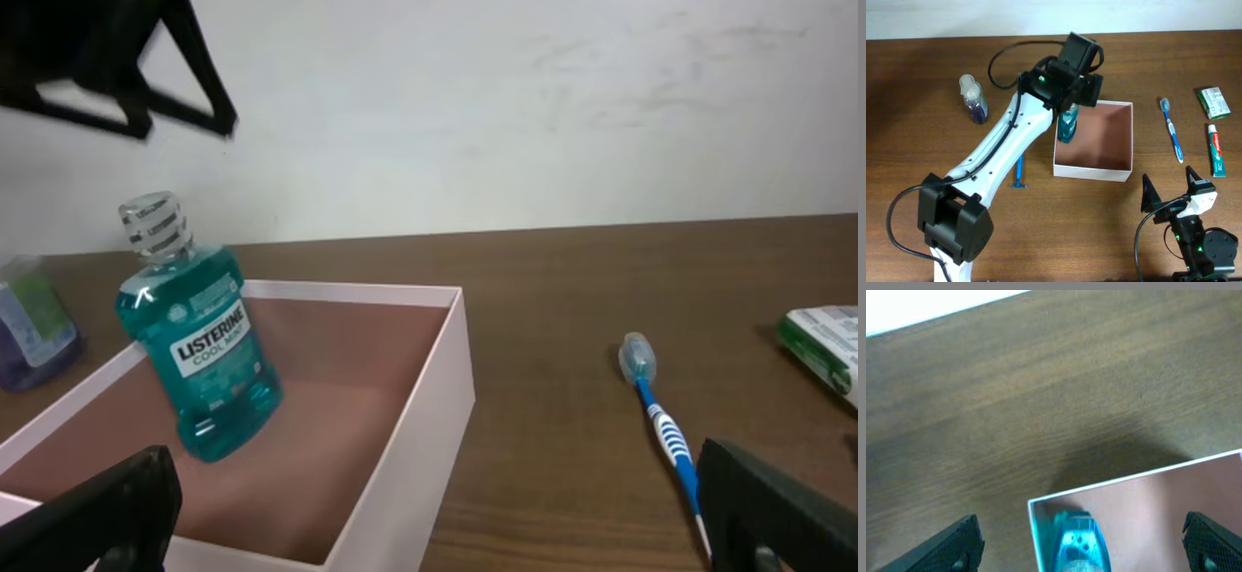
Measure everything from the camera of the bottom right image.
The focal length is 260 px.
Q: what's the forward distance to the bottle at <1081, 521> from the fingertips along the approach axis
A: 6.0 centimeters
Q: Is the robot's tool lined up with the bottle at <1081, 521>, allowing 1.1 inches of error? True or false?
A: false
